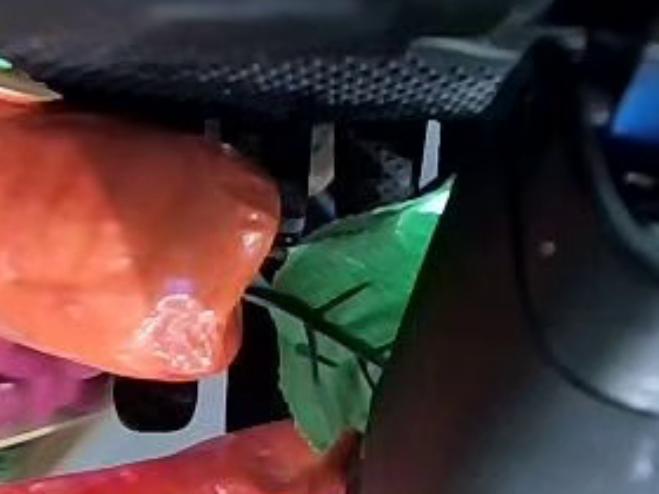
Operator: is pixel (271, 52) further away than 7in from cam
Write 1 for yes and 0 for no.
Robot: 0
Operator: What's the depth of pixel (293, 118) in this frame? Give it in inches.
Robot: 3.3
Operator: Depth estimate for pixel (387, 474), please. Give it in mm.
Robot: 80
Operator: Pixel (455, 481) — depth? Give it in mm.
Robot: 70
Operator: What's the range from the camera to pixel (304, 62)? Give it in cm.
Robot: 7.6
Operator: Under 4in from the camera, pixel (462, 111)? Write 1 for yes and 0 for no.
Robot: 1
